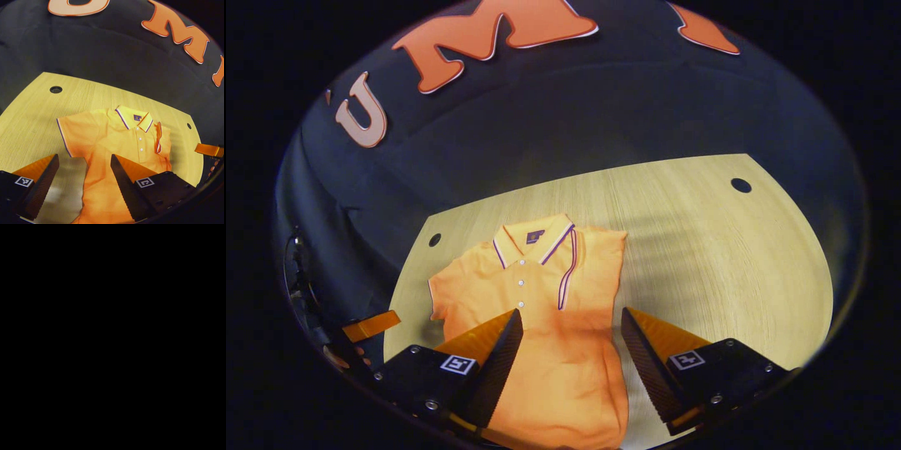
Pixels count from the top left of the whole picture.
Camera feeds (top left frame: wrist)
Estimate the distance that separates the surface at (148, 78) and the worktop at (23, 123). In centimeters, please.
59.2 cm
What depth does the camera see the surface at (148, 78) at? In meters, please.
0.497 m
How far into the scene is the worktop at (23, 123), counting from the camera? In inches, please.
9.5 in
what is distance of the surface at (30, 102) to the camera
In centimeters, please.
30.8 cm
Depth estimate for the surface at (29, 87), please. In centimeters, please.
35.8 cm
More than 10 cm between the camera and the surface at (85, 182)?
yes
